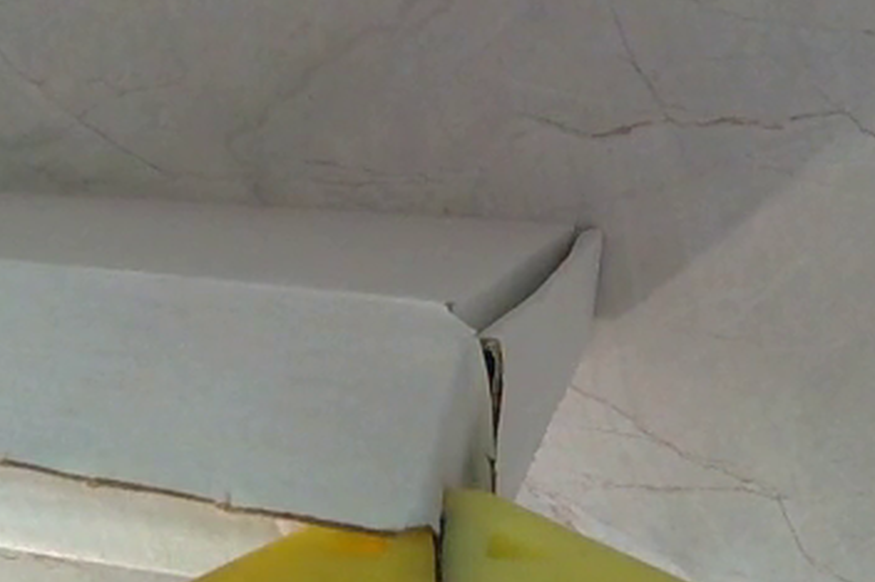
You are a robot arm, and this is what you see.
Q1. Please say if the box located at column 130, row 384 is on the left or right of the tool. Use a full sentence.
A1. To line up with the box located at column 130, row 384, the gripper must shift left.

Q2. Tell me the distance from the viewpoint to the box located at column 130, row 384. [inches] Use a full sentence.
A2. The image puts the box located at column 130, row 384 at a depth of 4.3 inches.

